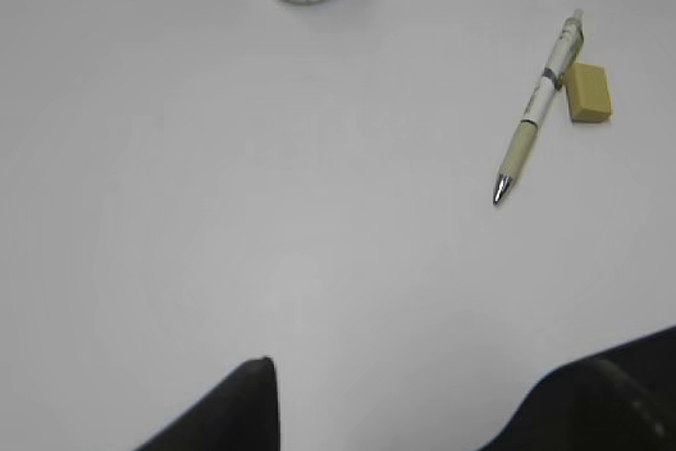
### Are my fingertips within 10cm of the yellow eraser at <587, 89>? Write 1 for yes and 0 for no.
0

